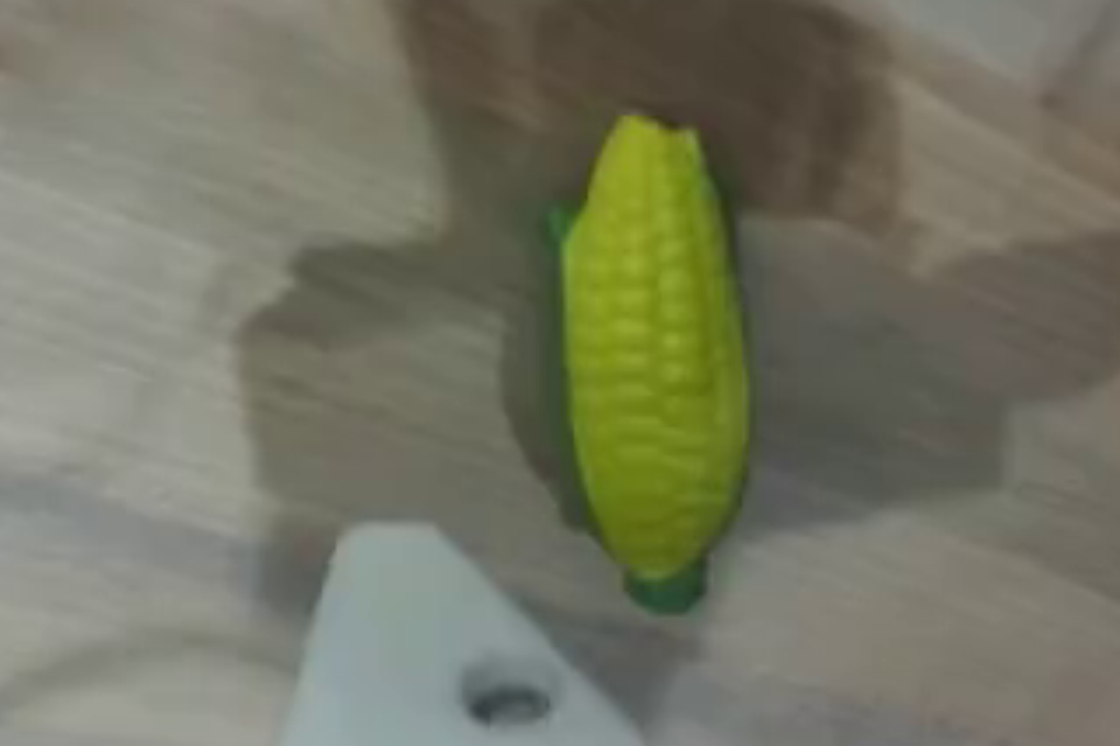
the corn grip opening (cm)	3.2
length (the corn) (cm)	9.3
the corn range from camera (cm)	21.9
